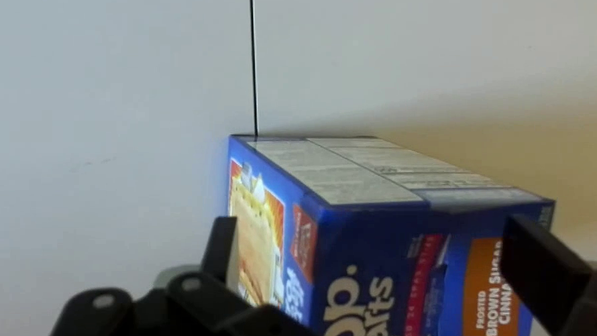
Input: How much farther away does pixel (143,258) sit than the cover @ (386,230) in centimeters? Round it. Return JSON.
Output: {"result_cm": 10}
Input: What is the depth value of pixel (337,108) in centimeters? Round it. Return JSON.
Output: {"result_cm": 29}
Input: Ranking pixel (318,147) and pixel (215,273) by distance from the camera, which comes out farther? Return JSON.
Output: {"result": "pixel (318,147)"}
